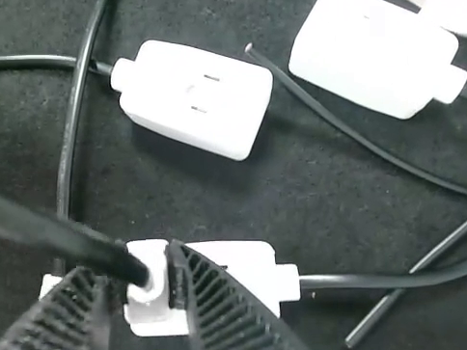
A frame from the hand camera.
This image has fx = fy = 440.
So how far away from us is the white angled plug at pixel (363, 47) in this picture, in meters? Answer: 0.15 m.
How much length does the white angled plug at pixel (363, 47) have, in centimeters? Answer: 6 cm.
